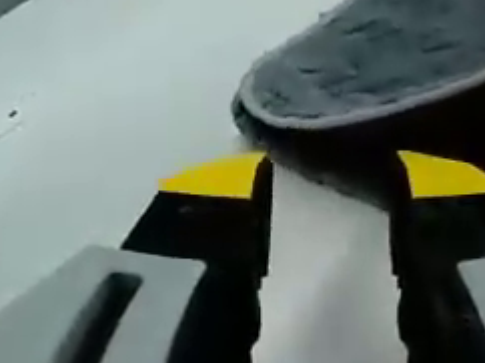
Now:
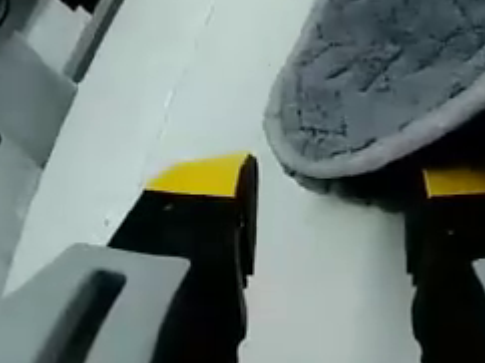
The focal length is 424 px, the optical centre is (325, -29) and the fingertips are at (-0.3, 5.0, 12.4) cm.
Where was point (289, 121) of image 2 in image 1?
[261, 83]
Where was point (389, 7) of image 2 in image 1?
[364, 48]
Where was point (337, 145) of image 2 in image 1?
[293, 110]
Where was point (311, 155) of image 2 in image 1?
[270, 110]
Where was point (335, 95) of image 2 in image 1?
[302, 83]
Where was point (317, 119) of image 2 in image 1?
[284, 90]
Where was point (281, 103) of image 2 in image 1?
[263, 71]
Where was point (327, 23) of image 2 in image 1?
[315, 39]
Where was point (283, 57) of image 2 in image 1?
[272, 45]
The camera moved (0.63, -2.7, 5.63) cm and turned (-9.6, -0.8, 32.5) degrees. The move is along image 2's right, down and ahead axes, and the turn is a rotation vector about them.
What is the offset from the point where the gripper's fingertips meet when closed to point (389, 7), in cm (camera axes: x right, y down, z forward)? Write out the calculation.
Same point in image 1: (364, 48)
Lens distortion: small
With the camera's turn undone = (364, 48) rotated by (9.6, 0.8, -32.5) degrees = (385, -54)
Shift in y = -54 − 7 = -61 px
Pixels from centre = -54 − (-29) = -25 px
Depth = (focal length × move down − pixels from centre × move ahead) ÷ shift = (424 × (-2.7) − (-25) × 5.63) ÷ (-61) = (-1144.8 − (-140.75)) ÷ (-61) = -1004.05 ÷ (-61) = 16.5 cm
Right of the camera = (x − centre x) × depth ÷ focal length = (389 − 325) × 16.5 ÷ 424 = 2.5 cm
Down from the camera = (y − centre y) × depth ÷ focal length = (7 − (-29)) × 16.5 ÷ 424 = 1.4 cm
Offset = (right, down, depth) − fingertips = (2.5, 1.4, 16.5) − (-0.3, 5.0, 12.4) = (2.8, -3.6, 4.1) cm
Between the fingers? no
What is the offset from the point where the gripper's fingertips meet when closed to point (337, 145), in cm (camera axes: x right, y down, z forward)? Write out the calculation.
Same point in image 1: (293, 110)
Lens distortion: large, but it has little effect on this depth
With the camera's turn undone = (293, 110) rotated by (9.6, 0.8, -32.5) degrees = (357, 32)
Shift in y = 32 − 145 = -113 px
Pixels from centre = 32 − (-29) = 61 px
Depth = (focal length × move down − pixels from centre × move ahead) ÷ shift = (424 × (-2.7) − 61 × 5.63) ÷ (-113) = (-1144.8 − 343.43) ÷ (-113) = -1488.23 ÷ (-113) = 13.2 cm
Right of the camera ≈ 0.4 cm
Down from the camera ≈ 5.7 cm
Offset = (right, down, depth) − fingertips = (0.4, 5.7, 13.2) − (-0.3, 5.0, 12.4) = (0.7, 0.7, 0.8) cm
Between the fingers? maybe
